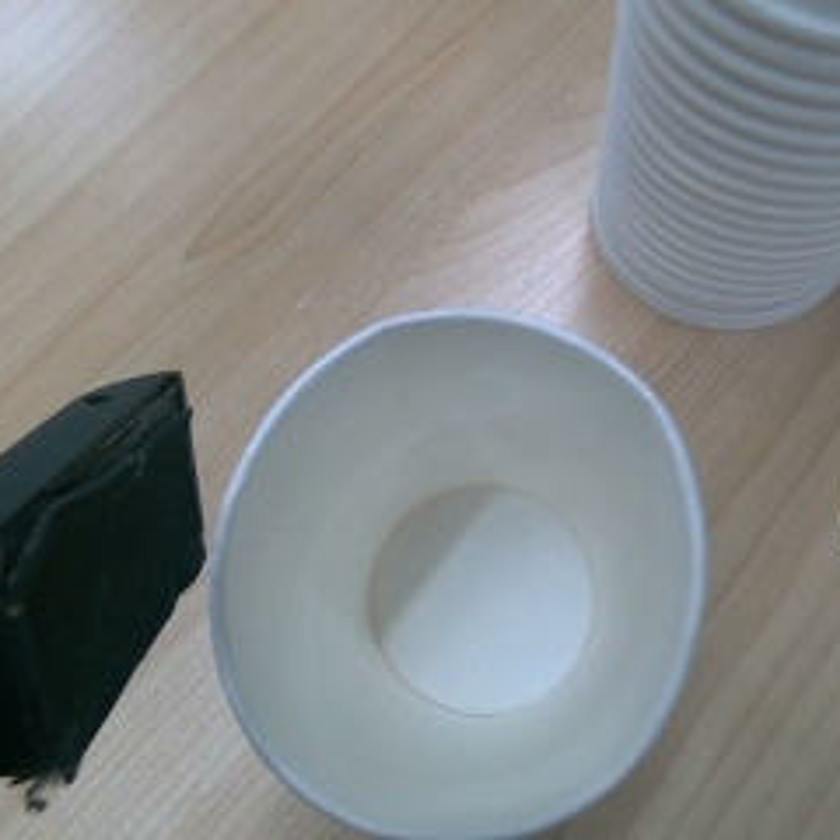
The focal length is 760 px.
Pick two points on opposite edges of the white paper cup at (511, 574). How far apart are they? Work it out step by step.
True size ≈ 6.6 cm
Edges: (215, 574), (705, 574)
Size in pixels = 705 - 215 = 490 px
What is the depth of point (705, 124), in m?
0.14
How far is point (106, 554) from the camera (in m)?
0.08
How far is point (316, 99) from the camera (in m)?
0.23
